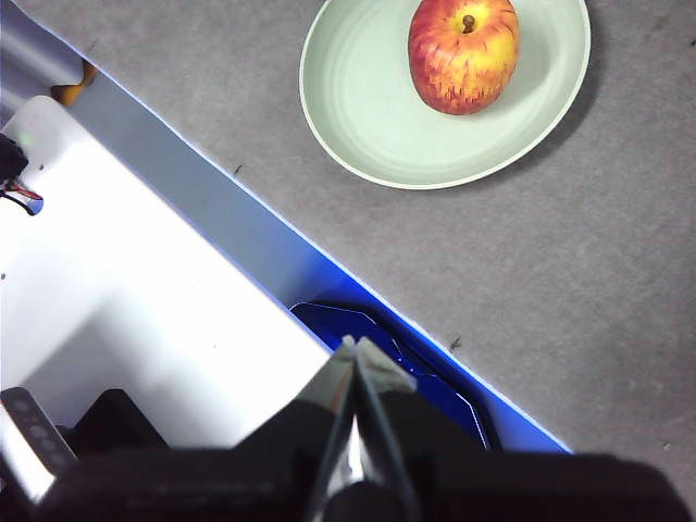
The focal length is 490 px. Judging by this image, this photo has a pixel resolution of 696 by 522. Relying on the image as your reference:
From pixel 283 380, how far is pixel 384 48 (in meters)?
0.262

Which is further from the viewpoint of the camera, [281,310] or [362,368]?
[281,310]

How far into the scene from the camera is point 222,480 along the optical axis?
54mm

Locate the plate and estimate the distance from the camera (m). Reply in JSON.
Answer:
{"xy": [370, 109], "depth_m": 0.372}

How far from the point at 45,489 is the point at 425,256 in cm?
29.6

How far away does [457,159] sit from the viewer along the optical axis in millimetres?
341

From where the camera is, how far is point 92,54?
467mm

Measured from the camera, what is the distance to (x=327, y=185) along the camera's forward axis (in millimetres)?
369

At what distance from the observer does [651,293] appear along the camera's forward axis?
29.2cm

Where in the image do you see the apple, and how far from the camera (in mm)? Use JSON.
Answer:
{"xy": [462, 52], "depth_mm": 287}

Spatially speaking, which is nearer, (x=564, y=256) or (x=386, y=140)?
(x=564, y=256)

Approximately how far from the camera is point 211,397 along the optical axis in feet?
1.181

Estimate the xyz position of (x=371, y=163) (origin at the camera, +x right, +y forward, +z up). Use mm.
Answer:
(11, 355, 69)

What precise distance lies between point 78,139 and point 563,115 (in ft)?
1.361

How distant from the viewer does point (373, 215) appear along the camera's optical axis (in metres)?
0.354

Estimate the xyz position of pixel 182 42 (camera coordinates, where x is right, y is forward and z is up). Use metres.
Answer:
(-0.156, 0.439, 0.193)

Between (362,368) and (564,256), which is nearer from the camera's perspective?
(362,368)

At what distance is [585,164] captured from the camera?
0.320 metres

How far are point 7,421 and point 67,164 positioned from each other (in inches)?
9.03
